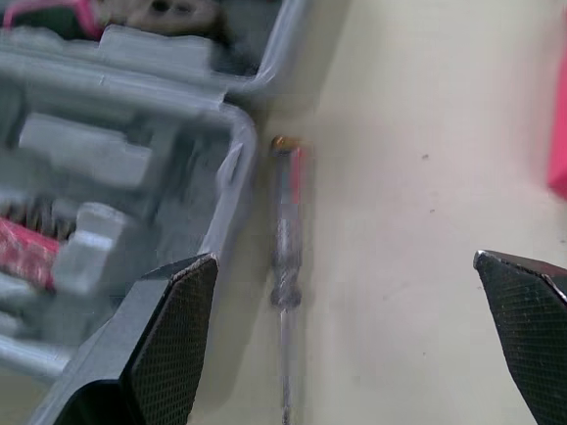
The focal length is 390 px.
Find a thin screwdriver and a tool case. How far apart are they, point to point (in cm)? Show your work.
Thin screwdriver: pixel (286, 296), depth ~ 16.4 cm
Tool case: pixel (129, 152), depth ~ 14.5 cm
Offset in the image plane ~ 8.2 cm
Depth offset = 16.4 - 14.5 = 1.9 cm
Distance = sqrt(offset in the image plane**2 + depth offset**2) = sqrt(8.2**2 + 1.9**2) = 8.4 cm
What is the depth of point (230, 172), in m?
0.139
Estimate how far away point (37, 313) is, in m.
0.139
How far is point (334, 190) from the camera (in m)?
0.170
